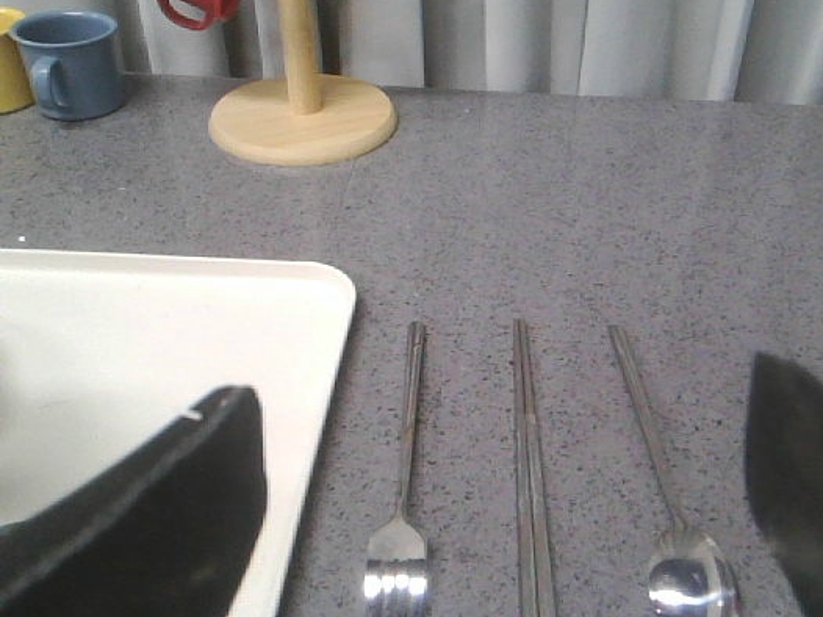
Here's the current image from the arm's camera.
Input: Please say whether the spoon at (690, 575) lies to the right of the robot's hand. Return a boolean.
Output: True
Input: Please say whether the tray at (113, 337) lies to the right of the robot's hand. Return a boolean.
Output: False
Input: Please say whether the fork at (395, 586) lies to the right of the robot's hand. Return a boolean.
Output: False
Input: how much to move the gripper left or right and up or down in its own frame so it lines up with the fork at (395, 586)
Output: 4.4 cm left, 17.4 cm down
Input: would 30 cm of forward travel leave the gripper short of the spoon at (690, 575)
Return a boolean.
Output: False
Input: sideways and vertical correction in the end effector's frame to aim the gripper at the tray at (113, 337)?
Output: 21.2 cm left, 13.4 cm down
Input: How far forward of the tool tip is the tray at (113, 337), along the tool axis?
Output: 27.4 cm
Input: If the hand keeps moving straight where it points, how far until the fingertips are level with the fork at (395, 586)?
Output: 14.2 cm
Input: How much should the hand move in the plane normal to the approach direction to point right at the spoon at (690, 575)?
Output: 7.7 cm right, 17.9 cm down
